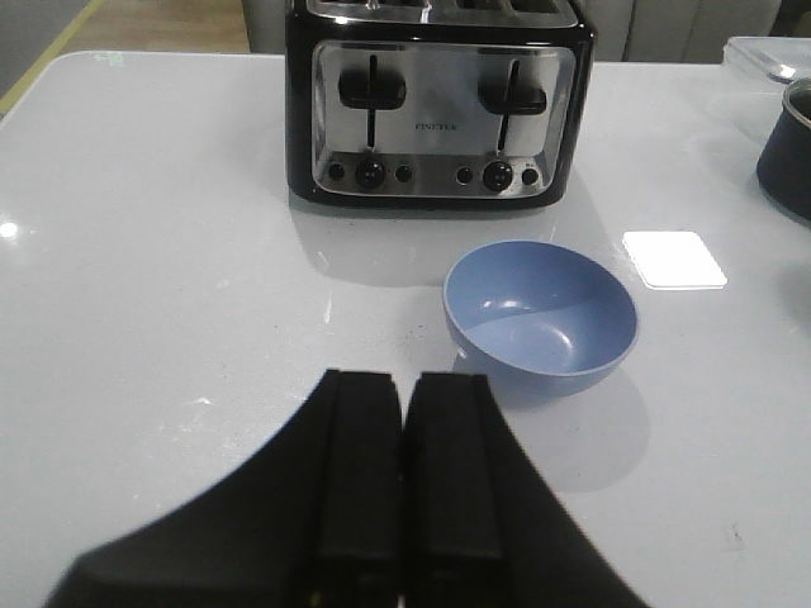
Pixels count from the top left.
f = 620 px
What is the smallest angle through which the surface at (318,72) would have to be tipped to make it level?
roughly 90°
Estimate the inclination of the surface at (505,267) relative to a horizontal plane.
roughly 68°
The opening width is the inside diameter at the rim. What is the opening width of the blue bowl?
roughly 13 centimeters
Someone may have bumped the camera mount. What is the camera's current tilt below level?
roughly 44°
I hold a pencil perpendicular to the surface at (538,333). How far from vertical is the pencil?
roughly 8°
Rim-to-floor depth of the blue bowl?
roughly 5 centimeters
